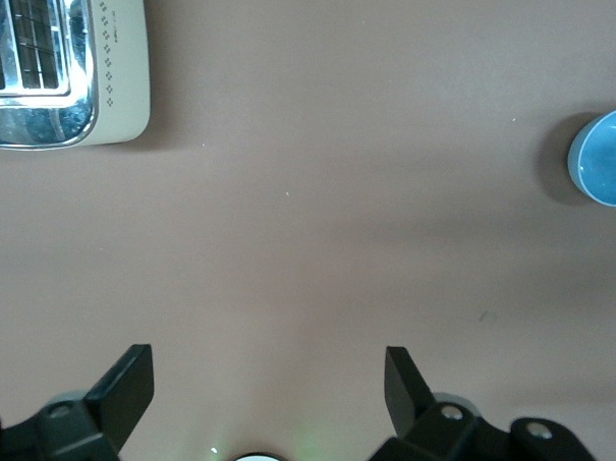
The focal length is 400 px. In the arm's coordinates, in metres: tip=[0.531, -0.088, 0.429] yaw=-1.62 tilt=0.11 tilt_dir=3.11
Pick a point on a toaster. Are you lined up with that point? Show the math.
Toaster: pixel (58, 76)
Where the gripper would land: (285, 206)
Error right in the image ≈ -0.218 m
Error up in the image ≈ 0.162 m
Image right, in the arm's axes = (cos(yaw), sin(yaw)) = (cos(-1.62), sin(-1.62)) = (-0.049, -0.999)
Image up, in the arm's axes = (-sin(yaw), cos(yaw)) = (0.999, -0.049)
Move = error right × image right + error up × image up = -0.218 × (-0.049, -0.999) + 0.162 × (0.999, -0.049) = (0.173, 0.210) m
Target = tip + move = (0.531, -0.088) + (0.173, 0.210) = (0.704, 0.122) m
Distance to move = √(0.173² + 0.210²) = 0.272 m
Lined up (within 0.02 m)? 0.272 ≥ 0.02, so no
